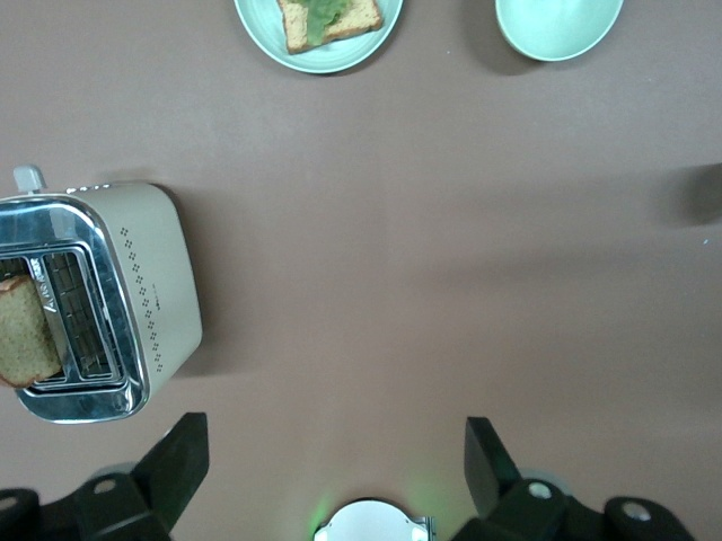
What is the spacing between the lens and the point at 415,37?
1.725 feet

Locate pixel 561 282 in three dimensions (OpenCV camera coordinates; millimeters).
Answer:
(273, 10, 604)

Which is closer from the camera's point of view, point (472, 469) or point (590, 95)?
point (472, 469)

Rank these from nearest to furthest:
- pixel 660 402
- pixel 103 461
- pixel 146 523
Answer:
pixel 146 523
pixel 660 402
pixel 103 461

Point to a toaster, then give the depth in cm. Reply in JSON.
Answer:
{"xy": [158, 292], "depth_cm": 50.5}

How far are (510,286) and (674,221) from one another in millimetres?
228

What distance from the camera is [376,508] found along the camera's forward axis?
70.5cm

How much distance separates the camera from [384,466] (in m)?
0.697

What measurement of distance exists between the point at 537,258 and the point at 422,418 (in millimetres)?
294

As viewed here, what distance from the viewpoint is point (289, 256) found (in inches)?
23.87

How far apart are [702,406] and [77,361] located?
843 mm

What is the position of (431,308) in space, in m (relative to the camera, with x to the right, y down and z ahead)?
(0.095, 0.047, 0.621)

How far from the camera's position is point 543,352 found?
63.4 cm

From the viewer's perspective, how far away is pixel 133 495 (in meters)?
0.102

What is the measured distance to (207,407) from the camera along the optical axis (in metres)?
0.677

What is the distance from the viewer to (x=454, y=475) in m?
0.698

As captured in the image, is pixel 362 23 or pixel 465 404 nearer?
pixel 362 23

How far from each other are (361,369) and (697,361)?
0.490m

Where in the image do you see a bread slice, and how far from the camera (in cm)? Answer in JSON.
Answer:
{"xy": [24, 334], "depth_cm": 43.7}
